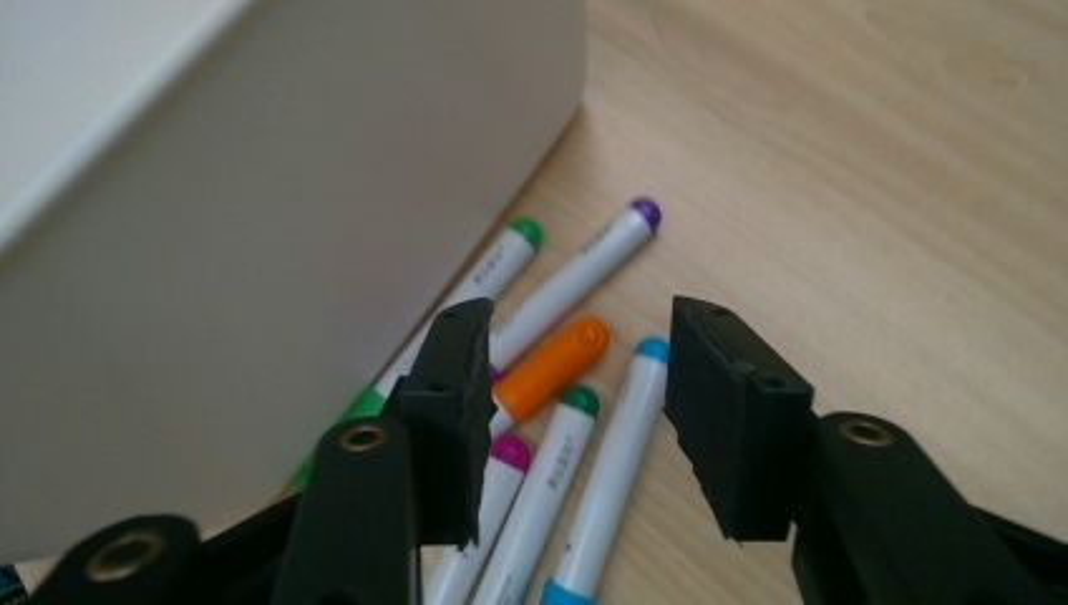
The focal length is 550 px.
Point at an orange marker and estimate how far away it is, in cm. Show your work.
Position in the image: (550, 369)
Edges: (526, 356), (558, 392)
Size in pixels = sqrt((558 - 526)^2 + (392 - 356)^2) = 48 px
Physical size: about 1.7 cm
Depth = focal length * physical size / size in pixels = 550 * 1.7 / 48 = 19.5 cm
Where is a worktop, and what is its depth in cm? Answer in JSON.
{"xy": [882, 162], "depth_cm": 21.8}
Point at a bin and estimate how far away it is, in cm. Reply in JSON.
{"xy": [253, 215], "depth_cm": 11.1}
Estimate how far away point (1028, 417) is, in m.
0.183
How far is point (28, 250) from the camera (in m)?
0.079
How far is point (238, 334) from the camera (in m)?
0.127
